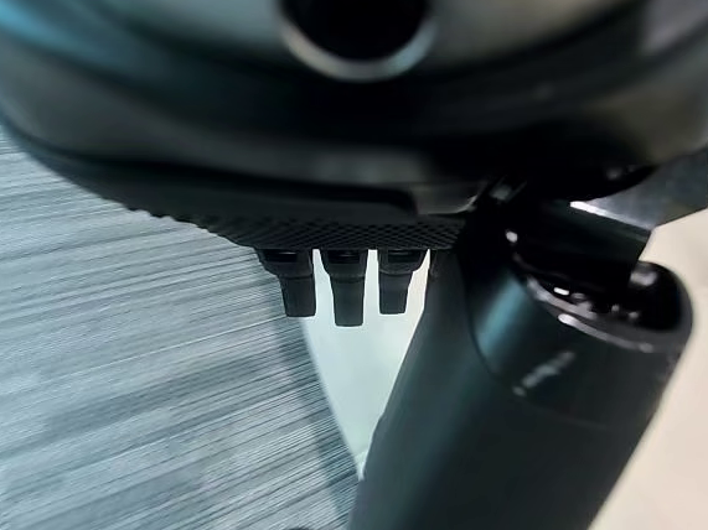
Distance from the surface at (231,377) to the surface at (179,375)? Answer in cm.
8.0

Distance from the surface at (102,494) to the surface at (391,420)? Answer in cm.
64.5

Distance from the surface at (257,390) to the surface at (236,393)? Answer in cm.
3.3

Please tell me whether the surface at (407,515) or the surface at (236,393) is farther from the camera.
surface at (236,393)

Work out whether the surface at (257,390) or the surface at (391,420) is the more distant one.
surface at (257,390)

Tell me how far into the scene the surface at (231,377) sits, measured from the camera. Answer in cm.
62.3

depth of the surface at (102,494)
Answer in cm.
53.5

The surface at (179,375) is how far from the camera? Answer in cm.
62.1

